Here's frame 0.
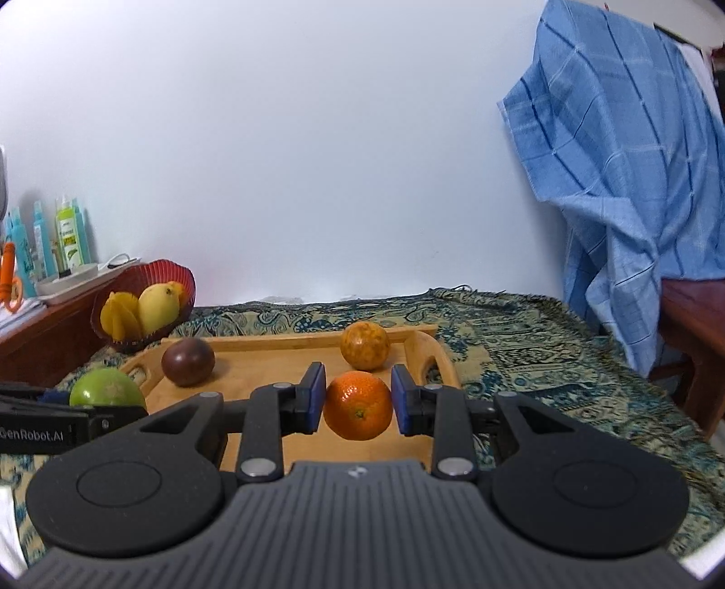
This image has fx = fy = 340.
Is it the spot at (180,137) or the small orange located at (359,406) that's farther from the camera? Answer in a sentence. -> Looking at the spot at (180,137) and the small orange located at (359,406), the one further back is the spot at (180,137).
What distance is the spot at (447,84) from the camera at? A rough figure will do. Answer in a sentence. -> The distance from the camera to the spot at (447,84) is 56 cm.
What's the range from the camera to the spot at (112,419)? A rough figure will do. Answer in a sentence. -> The depth of the spot at (112,419) is 14 cm.
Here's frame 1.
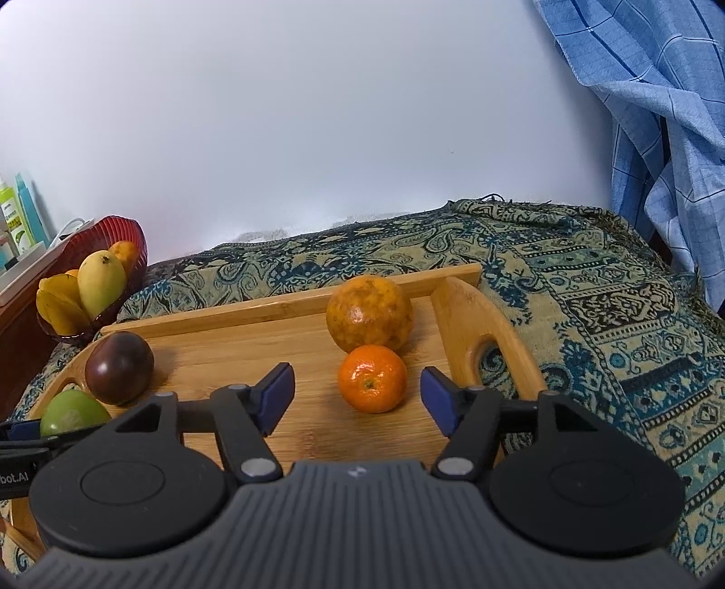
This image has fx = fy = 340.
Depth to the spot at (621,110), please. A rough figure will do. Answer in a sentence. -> Seen from the camera, the spot at (621,110) lies at a depth of 34 cm.
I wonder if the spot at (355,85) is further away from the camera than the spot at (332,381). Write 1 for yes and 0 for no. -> 1
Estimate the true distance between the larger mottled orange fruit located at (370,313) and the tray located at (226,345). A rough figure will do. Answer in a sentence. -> Measured in 3D, the distance from the larger mottled orange fruit located at (370,313) to the tray located at (226,345) is 13 cm.
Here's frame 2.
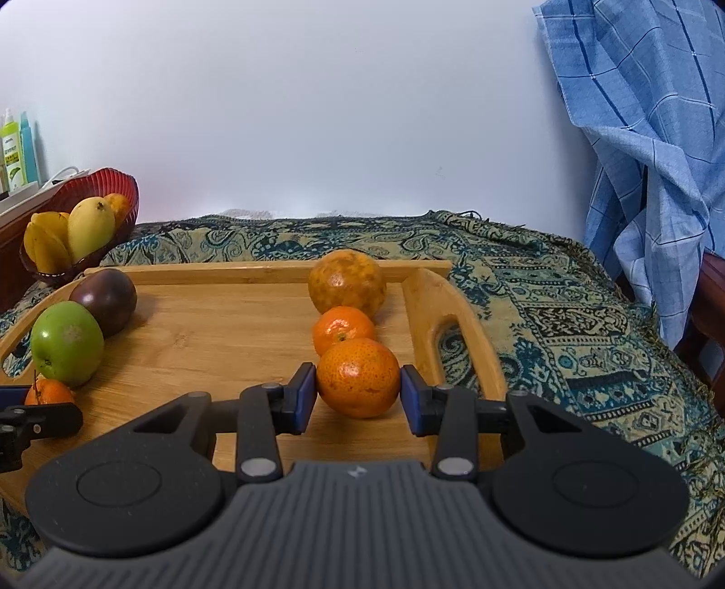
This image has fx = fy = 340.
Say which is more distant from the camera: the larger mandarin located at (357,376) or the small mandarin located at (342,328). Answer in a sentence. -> Of the larger mandarin located at (357,376) and the small mandarin located at (342,328), the camera is farther from the small mandarin.
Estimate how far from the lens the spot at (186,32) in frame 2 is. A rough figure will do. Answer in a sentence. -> Seen from the camera, the spot at (186,32) in frame 2 lies at a depth of 39 cm.
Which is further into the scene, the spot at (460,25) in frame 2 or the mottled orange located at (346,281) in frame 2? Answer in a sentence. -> Between the mottled orange located at (346,281) in frame 2 and the spot at (460,25) in frame 2, the one that lies farther from the camera is the spot at (460,25) in frame 2.
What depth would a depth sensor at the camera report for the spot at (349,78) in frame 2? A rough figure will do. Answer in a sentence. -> Relative to the camera, the spot at (349,78) in frame 2 sits at a depth of 45 cm.
